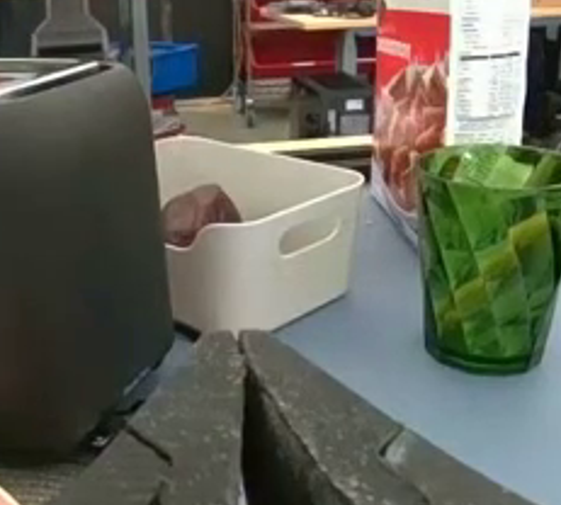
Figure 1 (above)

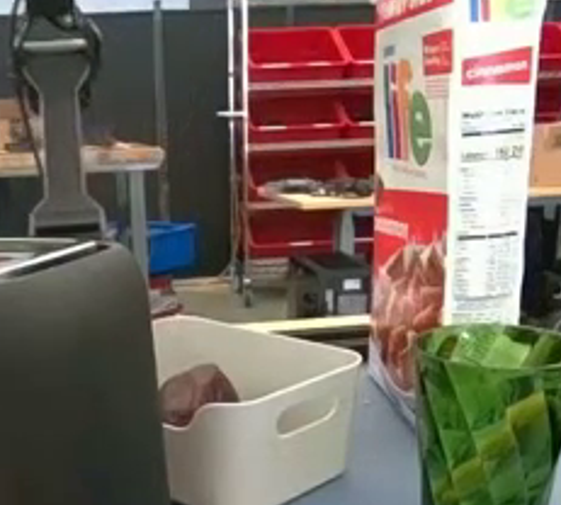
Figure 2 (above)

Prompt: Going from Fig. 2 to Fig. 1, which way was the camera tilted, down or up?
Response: Down

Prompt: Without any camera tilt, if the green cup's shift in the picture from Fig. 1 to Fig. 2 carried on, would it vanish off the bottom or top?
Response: Bottom

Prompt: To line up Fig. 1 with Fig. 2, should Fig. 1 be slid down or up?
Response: Down

